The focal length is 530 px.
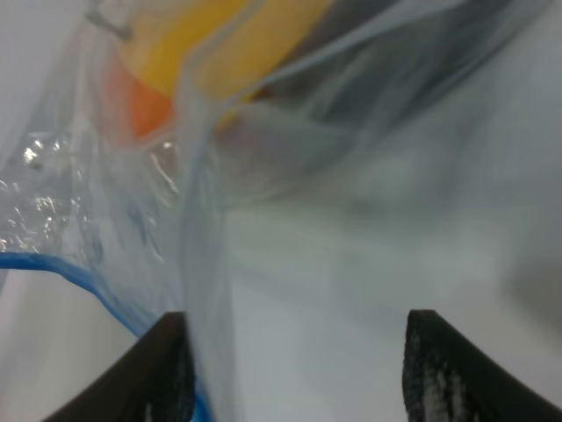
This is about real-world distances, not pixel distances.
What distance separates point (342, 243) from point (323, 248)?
0.010m

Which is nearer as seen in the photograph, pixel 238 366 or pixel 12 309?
pixel 238 366

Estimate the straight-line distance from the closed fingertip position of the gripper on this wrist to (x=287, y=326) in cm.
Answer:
9.3

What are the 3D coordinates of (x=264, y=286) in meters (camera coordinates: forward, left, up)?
(0.231, 0.008, -0.032)

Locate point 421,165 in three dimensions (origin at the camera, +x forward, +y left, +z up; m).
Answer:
(0.180, -0.046, 0.016)

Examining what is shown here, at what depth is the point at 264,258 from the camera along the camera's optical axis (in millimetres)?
236

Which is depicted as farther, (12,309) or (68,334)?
(12,309)

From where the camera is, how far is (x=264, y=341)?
8.68 inches

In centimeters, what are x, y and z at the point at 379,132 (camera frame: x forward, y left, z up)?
(20.1, -3.6, 3.0)

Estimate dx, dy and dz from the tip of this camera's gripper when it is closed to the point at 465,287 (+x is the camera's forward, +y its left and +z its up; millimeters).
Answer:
(33, -50, 8)

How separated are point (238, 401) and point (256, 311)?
1.47 inches

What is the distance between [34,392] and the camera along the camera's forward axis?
0.459m

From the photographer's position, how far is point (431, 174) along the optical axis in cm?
17.5

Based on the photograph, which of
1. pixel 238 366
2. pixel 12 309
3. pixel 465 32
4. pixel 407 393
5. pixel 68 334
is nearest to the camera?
pixel 407 393

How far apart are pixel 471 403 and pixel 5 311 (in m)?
0.642

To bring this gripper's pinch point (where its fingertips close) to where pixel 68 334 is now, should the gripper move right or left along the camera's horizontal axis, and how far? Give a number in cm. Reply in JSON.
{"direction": "left", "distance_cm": 17.3}

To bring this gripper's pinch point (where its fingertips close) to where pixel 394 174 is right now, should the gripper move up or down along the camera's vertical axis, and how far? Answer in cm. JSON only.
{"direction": "up", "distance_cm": 4.3}

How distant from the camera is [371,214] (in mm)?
192

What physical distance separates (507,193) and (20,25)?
0.671 metres

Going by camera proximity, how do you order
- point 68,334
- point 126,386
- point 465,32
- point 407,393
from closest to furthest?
point 126,386
point 407,393
point 465,32
point 68,334

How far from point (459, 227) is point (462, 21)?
67 millimetres

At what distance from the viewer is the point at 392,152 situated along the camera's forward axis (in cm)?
19.2

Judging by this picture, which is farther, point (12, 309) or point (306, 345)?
point (12, 309)

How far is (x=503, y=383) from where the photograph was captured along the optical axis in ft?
0.282

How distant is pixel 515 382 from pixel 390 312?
8.6 centimetres

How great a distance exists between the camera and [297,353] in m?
0.203

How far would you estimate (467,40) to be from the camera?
0.175 meters
